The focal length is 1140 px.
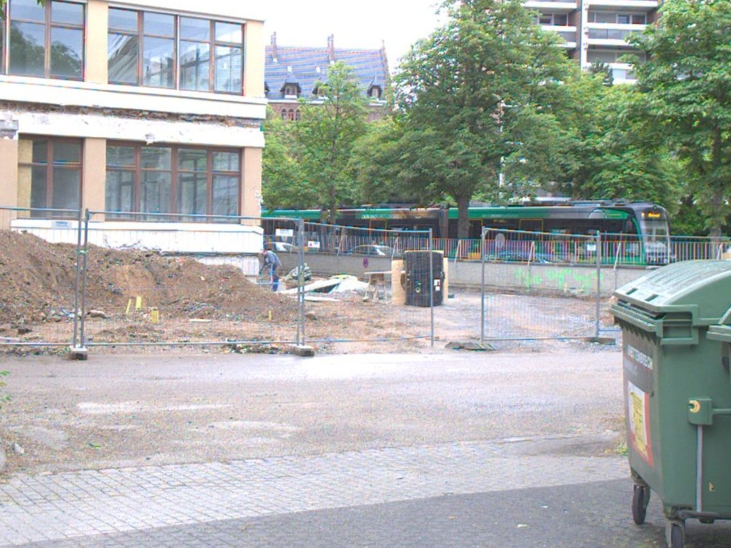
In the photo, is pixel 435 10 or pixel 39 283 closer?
pixel 39 283

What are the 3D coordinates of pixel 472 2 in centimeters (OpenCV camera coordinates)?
(456, -1112, 4894)

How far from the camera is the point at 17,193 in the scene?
1358 inches

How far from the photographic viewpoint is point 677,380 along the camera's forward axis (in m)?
5.88

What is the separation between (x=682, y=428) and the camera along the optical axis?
588cm

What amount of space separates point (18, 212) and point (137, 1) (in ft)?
25.1

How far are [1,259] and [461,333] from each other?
30.7 feet

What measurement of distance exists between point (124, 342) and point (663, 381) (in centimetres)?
1130

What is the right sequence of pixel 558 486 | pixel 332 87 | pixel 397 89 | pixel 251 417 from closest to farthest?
pixel 558 486 → pixel 251 417 → pixel 397 89 → pixel 332 87

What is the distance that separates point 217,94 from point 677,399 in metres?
33.5

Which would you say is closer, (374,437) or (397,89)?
(374,437)

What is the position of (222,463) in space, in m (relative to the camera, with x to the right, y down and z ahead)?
(-1.04, 1.32, 8.27)

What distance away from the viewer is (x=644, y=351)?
6.46 metres

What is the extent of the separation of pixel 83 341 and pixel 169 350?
1533 mm

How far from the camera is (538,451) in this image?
9.35 metres

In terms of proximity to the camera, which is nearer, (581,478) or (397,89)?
(581,478)

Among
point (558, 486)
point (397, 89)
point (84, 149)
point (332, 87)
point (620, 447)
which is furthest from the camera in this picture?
point (332, 87)

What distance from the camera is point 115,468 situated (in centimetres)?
786

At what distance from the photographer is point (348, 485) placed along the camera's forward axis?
749cm

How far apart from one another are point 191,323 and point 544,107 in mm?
32005

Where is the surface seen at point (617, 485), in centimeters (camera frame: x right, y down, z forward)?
(168, 135, 782)

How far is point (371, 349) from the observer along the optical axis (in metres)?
18.4

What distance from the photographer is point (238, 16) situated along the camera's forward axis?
127ft
